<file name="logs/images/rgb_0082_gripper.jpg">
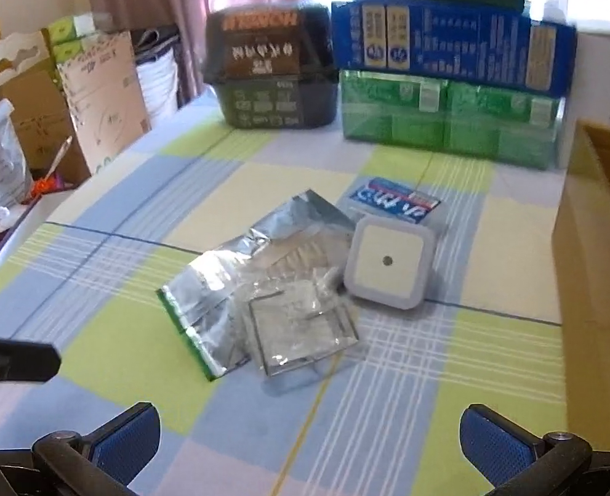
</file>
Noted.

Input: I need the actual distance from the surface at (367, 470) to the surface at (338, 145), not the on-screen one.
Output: 16.3 inches
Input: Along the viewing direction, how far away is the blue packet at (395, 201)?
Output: 15.9 inches
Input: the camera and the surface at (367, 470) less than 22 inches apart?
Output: Yes
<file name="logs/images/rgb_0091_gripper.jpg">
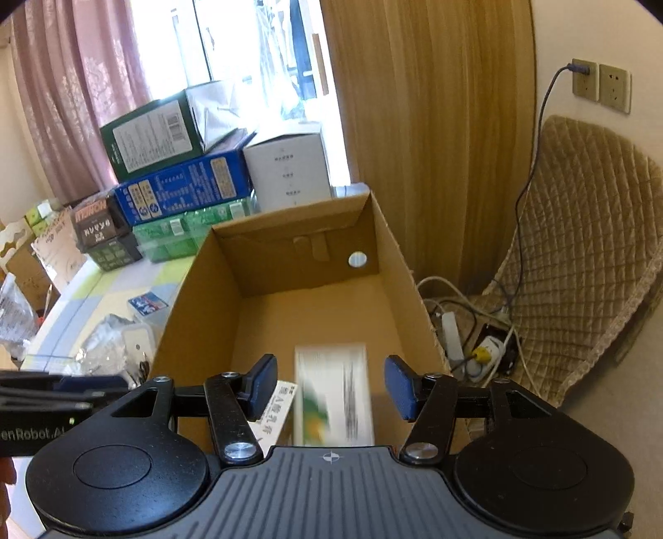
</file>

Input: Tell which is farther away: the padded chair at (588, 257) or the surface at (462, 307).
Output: The surface at (462, 307)
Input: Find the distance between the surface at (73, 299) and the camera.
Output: 21.3 inches
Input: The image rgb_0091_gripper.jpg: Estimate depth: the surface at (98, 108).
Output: 41.4 inches
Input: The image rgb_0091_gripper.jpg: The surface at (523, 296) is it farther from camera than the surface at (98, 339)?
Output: Yes
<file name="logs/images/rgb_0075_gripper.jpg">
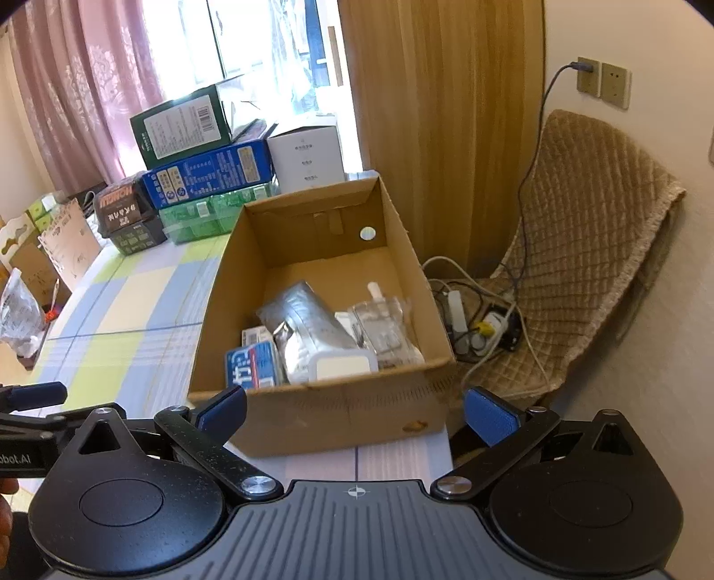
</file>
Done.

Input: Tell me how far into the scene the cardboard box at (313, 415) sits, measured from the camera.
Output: 10.0 inches
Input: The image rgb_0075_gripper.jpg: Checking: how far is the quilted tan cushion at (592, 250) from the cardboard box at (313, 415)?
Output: 23.4 inches
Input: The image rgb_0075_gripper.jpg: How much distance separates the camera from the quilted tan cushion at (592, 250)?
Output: 20.5 inches
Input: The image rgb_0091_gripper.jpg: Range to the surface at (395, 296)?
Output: 12.9 inches
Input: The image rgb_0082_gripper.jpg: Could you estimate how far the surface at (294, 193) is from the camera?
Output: 19.3 inches
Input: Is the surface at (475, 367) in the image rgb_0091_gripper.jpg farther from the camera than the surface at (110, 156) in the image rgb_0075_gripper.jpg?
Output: No
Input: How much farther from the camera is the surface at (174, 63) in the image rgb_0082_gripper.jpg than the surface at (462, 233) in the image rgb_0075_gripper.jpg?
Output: 23.4 inches
